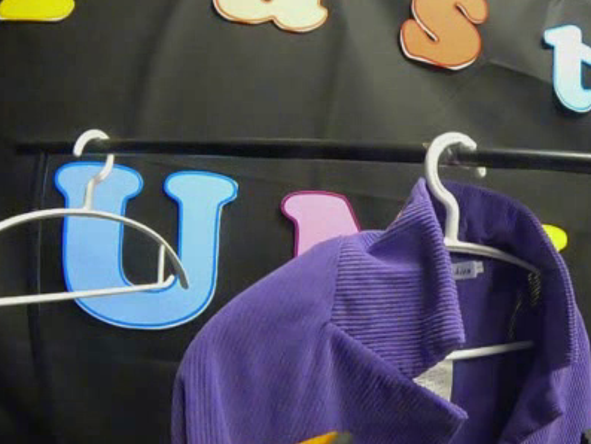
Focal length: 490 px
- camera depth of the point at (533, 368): 339 millimeters.
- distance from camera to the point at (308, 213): 797 millimeters.
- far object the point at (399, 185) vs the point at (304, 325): The point at (399, 185).
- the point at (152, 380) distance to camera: 744 millimeters.
